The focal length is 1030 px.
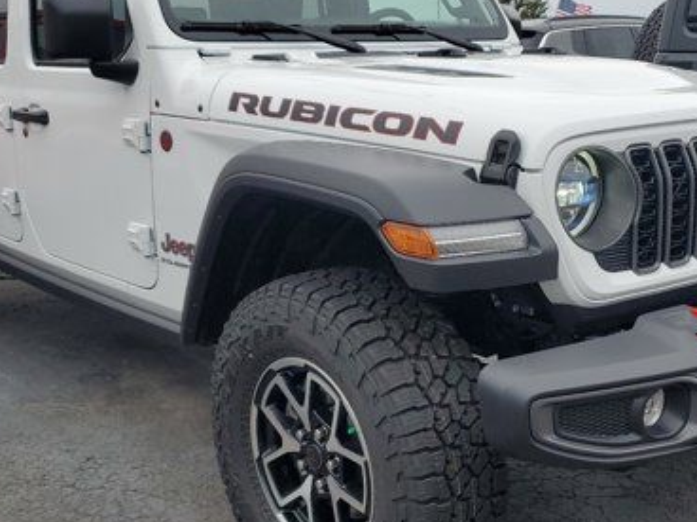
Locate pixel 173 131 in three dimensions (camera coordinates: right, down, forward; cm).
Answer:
(-53, -40, 315)

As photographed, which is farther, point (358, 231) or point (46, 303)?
point (46, 303)

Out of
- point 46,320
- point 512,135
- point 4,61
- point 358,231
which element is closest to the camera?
point 512,135

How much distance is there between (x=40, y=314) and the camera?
5.60 meters

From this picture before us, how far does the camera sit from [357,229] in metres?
2.82

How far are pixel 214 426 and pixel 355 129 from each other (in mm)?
924

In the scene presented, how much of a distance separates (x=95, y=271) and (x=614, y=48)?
7.84 metres

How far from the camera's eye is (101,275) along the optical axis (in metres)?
3.67

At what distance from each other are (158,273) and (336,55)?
0.91 meters

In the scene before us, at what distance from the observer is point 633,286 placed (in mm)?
2392

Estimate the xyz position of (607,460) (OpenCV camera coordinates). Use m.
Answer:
(0.55, 0.43, 2.18)

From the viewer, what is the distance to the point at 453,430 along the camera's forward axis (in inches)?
88.7

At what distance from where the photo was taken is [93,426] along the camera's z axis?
13.2 feet

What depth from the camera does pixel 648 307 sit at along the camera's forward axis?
2.48 meters

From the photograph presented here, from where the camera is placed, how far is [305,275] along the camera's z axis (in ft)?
8.62

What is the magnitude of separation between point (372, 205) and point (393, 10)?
1756 millimetres

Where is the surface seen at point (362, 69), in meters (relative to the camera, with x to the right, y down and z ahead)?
(0.04, -0.56, 3.01)

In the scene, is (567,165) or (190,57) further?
(190,57)

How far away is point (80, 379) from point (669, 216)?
9.67 feet

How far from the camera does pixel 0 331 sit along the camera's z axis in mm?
5294

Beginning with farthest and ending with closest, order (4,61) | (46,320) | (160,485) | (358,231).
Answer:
(46,320) > (4,61) > (160,485) > (358,231)

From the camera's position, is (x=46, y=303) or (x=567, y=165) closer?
(x=567, y=165)

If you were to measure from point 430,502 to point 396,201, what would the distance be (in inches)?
26.0
